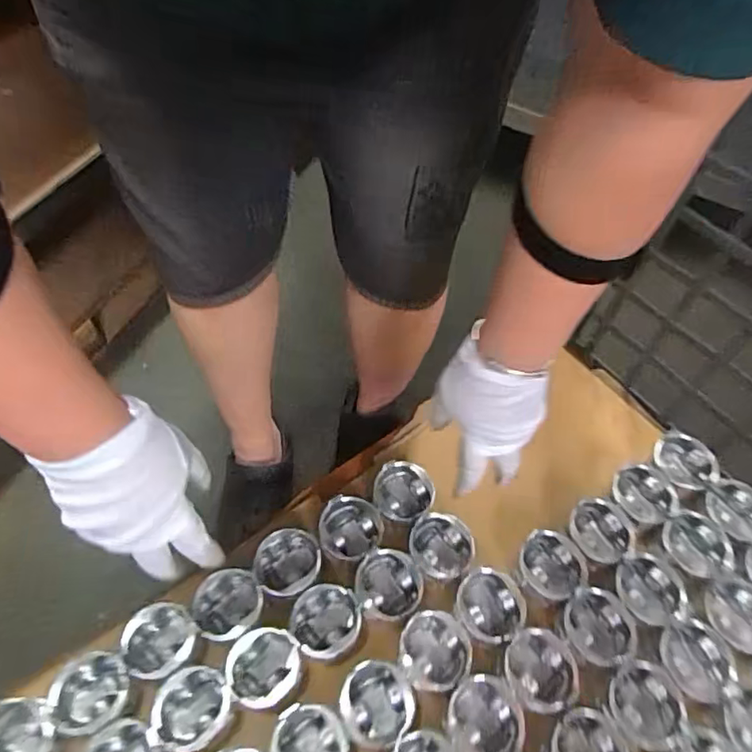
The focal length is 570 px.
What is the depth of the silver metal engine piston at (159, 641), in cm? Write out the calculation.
Edge pixels: (158, 602), (158, 680)
Physical size ≈ 8.1 cm
Size in the image = 680 - 602 = 78 px
Depth = focal length * physical size / size in the image = 570 * 8.1 / 78 = 59.2 cm
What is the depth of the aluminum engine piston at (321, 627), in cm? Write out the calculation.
Edge pixels: (325, 583), (325, 660)
Physical size ≈ 8.1 cm
Size in the image = 660 - 583 = 77 px
Depth = focal length * physical size / size in the image = 570 * 8.1 / 77 = 60.0 cm
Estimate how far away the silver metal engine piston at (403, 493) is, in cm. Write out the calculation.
Edge pixels: (403, 461), (403, 524)
Physical size ≈ 7.4 cm
Size in the image = 524 - 461 = 63 px
Depth = focal length * physical size / size in the image = 570 * 7.4 / 63 = 67.0 cm
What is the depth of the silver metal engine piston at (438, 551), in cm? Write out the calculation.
Edge pixels: (441, 513), (441, 581)
Physical size ≈ 7.7 cm
Size in the image = 581 - 513 = 68 px
Depth = focal length * physical size / size in the image = 570 * 7.7 / 68 = 64.5 cm
